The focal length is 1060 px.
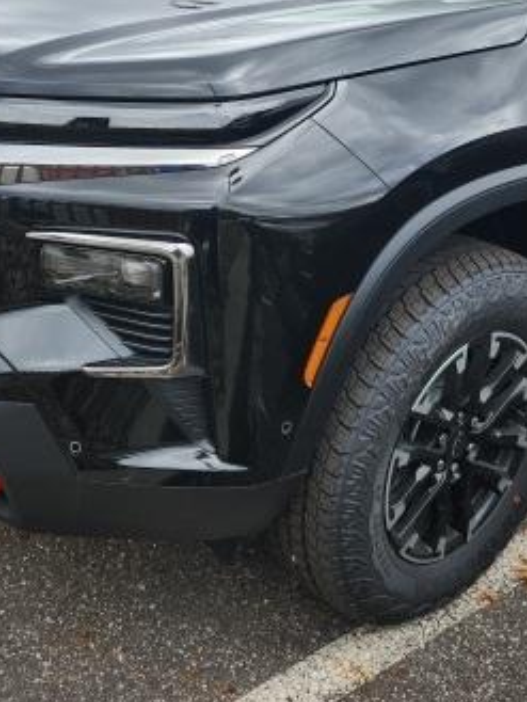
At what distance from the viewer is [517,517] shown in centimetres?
259

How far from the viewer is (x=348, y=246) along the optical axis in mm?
1843

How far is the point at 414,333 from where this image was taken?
2.06 m

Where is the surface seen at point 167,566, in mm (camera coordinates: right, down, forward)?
(-236, 523, 2649)

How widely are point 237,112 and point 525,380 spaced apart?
1018 mm

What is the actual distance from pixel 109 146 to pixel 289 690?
1.23 m

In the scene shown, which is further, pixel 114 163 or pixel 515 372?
pixel 515 372

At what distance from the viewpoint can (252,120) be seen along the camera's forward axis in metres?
1.76

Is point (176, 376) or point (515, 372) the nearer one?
point (176, 376)

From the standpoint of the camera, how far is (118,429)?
1.84 meters

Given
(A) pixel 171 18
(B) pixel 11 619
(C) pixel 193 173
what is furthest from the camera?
(B) pixel 11 619

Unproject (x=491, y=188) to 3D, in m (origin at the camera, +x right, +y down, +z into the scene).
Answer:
(0.45, -0.32, 2.09)

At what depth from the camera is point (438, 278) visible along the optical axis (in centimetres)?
212

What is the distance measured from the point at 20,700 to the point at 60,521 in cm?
52

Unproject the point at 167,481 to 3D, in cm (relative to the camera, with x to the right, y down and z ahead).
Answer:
(-17, 23, 188)

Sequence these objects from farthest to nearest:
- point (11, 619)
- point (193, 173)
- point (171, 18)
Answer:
point (11, 619) > point (171, 18) > point (193, 173)

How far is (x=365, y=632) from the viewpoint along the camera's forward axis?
2.48m

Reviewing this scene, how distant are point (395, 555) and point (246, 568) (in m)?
0.47

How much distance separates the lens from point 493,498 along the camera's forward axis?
2.49 m

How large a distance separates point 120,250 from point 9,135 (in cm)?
28

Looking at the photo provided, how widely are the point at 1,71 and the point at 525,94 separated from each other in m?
1.06

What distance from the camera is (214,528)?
1.98 m
